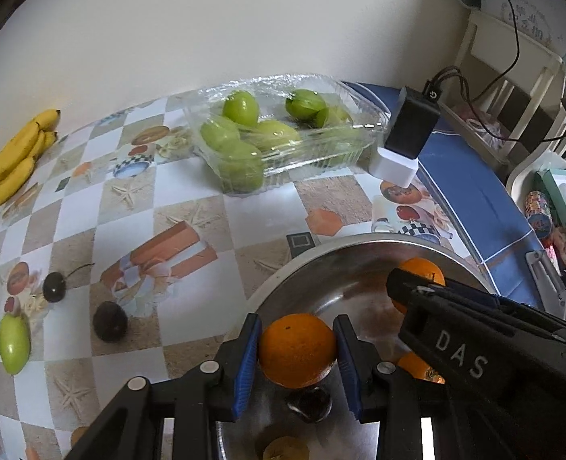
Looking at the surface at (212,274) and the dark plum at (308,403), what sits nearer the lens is the dark plum at (308,403).
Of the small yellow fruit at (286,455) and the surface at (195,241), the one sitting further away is the surface at (195,241).
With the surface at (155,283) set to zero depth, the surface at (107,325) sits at -0.042 metres.
